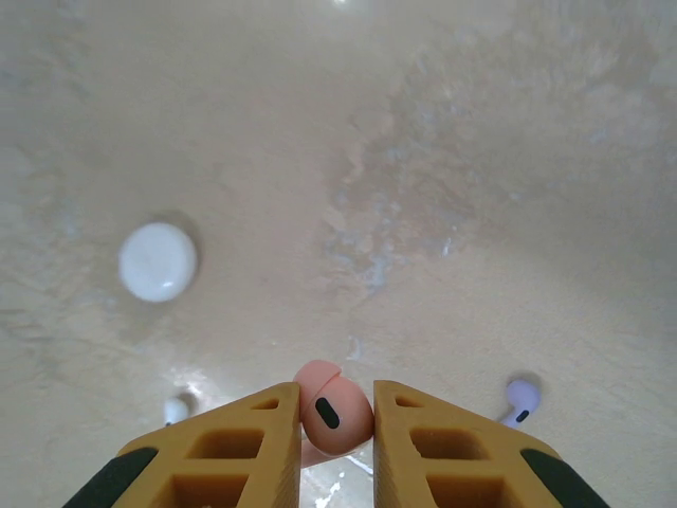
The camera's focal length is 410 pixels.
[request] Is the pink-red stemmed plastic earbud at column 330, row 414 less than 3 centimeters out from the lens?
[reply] no
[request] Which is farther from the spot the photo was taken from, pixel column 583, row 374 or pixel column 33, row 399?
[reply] pixel column 33, row 399
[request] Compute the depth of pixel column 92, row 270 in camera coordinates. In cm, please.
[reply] 28.7 centimeters
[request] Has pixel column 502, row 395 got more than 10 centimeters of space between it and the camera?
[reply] yes
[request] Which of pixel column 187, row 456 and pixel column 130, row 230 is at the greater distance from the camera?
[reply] pixel column 130, row 230
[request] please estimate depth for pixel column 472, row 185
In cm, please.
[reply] 23.5 centimeters
